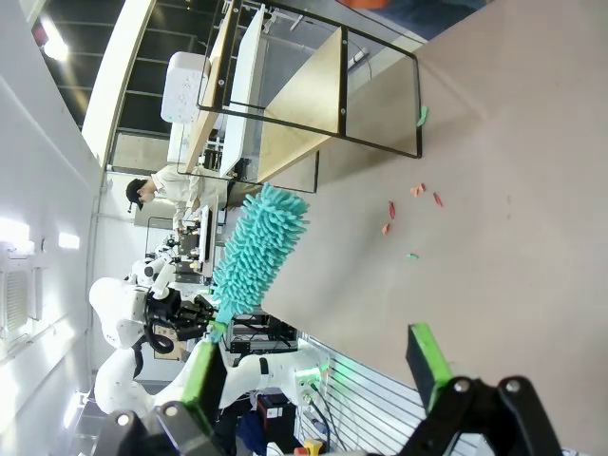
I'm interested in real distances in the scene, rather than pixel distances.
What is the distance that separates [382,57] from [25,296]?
11.162 feet

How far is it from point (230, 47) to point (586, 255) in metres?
0.503

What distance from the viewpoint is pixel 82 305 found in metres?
4.206

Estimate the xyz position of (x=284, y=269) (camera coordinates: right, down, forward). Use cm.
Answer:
(-6.2, 10.5, 105.0)

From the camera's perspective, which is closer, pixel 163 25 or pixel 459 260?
pixel 459 260

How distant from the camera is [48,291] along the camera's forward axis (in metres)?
2.918

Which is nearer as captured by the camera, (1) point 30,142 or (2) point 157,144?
(1) point 30,142

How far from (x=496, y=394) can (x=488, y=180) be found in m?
0.388

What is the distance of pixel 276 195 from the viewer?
0.536 metres

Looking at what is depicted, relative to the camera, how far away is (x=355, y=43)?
77.61 inches

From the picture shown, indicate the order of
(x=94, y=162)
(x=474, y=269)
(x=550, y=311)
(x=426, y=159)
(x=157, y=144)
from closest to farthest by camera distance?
1. (x=550, y=311)
2. (x=474, y=269)
3. (x=426, y=159)
4. (x=94, y=162)
5. (x=157, y=144)

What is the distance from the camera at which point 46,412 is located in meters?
2.582

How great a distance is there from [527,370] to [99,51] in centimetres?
575.8

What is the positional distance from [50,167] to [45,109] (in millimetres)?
652

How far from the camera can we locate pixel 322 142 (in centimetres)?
52.2

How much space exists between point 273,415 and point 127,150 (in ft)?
14.727

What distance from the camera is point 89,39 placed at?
12.611 feet

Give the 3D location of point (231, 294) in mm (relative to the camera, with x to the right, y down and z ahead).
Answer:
(-139, 113, 629)

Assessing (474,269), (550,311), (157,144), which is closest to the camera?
(550,311)

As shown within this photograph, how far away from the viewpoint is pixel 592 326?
253 millimetres

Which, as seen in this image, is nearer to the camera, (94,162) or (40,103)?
(40,103)

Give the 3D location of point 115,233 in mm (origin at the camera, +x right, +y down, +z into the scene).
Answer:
(-2942, -31, 4759)

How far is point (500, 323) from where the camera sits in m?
0.369
